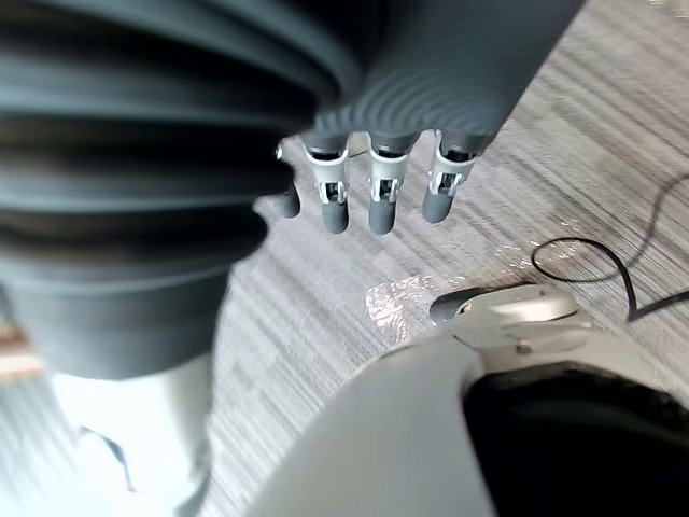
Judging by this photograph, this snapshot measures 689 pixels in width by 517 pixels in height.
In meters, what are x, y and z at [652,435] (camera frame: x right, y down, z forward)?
(0.138, 0.071, 0.139)

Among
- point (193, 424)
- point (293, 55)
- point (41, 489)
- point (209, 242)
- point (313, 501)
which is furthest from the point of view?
point (41, 489)

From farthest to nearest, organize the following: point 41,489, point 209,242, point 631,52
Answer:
point 41,489, point 631,52, point 209,242

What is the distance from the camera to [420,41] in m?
0.064

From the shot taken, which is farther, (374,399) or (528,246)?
(528,246)

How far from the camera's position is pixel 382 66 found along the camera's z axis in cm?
7.0

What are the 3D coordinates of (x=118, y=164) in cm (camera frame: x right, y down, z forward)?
(-3.8, -1.9, 5.7)

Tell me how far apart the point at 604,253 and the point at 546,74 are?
326 mm

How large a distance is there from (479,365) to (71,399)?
0.586ft

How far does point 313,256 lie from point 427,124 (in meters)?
0.584

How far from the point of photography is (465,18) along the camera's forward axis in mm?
60

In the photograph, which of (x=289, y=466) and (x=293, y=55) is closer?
(x=293, y=55)

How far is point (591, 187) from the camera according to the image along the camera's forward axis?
0.534 meters

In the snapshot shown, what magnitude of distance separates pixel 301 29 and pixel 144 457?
166 mm

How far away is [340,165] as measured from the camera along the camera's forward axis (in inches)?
6.03

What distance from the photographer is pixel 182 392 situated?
121 millimetres

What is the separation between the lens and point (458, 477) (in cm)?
9.7

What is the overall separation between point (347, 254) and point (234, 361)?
33.1 cm

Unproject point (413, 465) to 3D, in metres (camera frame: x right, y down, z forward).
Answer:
(0.025, 0.061, 0.103)

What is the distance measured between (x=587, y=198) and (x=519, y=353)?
0.488 meters

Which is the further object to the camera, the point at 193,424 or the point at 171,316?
the point at 193,424

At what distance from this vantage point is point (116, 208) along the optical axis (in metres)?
0.063

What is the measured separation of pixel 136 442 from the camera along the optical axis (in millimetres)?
133
